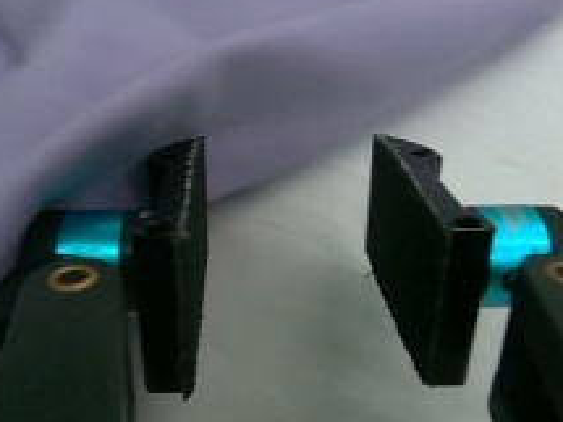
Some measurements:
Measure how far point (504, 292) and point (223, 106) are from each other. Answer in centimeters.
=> Approx. 6.4 centimeters
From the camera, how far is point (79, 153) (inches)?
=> Approx. 4.1 inches
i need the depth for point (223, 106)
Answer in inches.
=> Approx. 4.6 inches
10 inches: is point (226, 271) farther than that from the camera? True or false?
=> False
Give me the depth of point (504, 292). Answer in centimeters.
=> Approx. 8.1 centimeters
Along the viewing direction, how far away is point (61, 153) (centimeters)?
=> Approx. 10.5 centimeters
